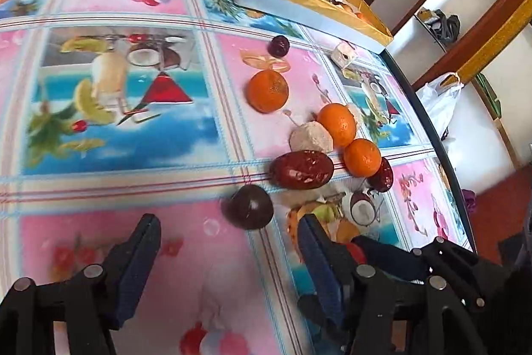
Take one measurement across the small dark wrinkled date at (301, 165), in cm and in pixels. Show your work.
True size ≈ 2.5 cm
Opposite edges: (301, 150), (301, 189)
Size in pixels = 189 - 150 = 39 px
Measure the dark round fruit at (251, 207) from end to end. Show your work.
True size ≈ 2.4 cm
Opposite edges: (234, 225), (266, 192)
Size in pixels = √((266 - 234)² + (225 - 192)²) = 46 px
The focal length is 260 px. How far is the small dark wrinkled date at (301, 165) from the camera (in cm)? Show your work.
Depth = focal length · true size / size in pixels = 260 · 2.5 / 39 = 16.7 cm
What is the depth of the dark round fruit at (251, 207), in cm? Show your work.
Depth = focal length · true size / size in pixels = 260 · 2.4 / 46 = 13.6 cm
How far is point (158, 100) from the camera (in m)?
0.168
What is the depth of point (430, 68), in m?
0.958
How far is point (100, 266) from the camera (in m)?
0.074
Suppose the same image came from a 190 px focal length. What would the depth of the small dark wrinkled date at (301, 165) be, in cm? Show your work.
Depth = focal length · true size / size in pixels = 190 · 2.5 / 39 = 12.2 cm
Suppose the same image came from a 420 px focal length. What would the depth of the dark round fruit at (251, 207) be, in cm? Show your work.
Depth = focal length · true size / size in pixels = 420 · 2.4 / 46 = 21.9 cm
